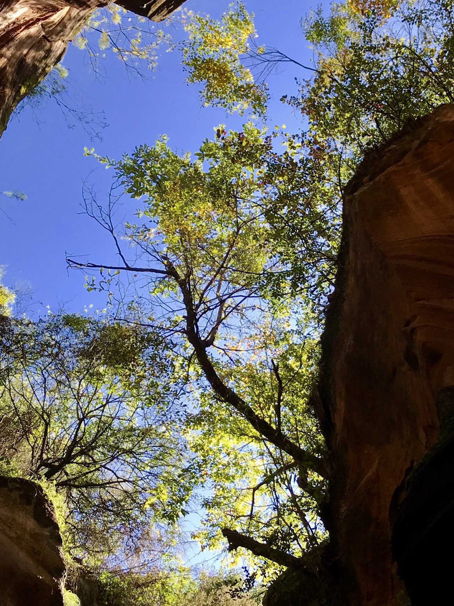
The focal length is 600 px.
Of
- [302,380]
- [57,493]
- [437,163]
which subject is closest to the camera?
[437,163]

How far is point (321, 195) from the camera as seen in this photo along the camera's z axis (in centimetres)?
1264

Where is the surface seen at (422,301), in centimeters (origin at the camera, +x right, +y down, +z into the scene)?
(225, -3, 697)

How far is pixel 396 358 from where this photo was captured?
7.29 m

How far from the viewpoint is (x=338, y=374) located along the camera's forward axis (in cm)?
834

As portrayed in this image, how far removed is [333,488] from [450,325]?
3.14m

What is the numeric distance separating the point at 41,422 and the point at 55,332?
2043 mm

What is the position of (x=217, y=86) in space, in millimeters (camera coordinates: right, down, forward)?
(-219, -5111, 13974)

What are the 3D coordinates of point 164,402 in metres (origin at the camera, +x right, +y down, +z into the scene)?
(-1.35, 2.13, 13.08)

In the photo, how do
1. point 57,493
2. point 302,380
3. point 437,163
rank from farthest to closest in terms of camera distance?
1. point 302,380
2. point 57,493
3. point 437,163

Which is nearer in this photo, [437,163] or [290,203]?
[437,163]

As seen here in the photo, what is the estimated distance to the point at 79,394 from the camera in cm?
1338

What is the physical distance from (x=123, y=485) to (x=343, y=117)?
29.3ft

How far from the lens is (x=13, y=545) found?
27.7 feet

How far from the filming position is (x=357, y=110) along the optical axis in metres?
11.7

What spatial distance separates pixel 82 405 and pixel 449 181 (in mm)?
9429

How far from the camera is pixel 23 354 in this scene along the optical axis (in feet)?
44.1

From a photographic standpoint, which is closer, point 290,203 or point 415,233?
point 415,233

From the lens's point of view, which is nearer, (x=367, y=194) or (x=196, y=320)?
(x=367, y=194)

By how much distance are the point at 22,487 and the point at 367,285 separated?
595 cm

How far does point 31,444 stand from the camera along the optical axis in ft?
42.7

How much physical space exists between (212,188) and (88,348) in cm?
463

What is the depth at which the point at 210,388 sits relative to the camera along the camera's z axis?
1325cm
